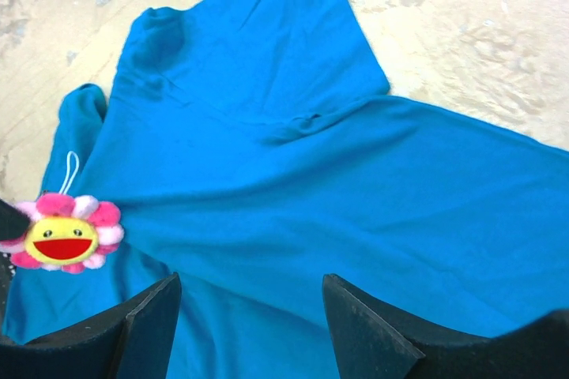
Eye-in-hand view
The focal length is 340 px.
Q1. Tell me: which way should the gripper move sideways to line up with the brooch at (x=65, y=237), left or right?
A1. Left

Q2. Does steering the gripper right carry it toward the garment at (x=310, y=157)? Write 1 for yes and 0 for no.
A2. 1

Q3. Starting at the garment at (x=310, y=157) in the picture, would you move down or up to reach the brooch at (x=65, y=237)?
A3. Down

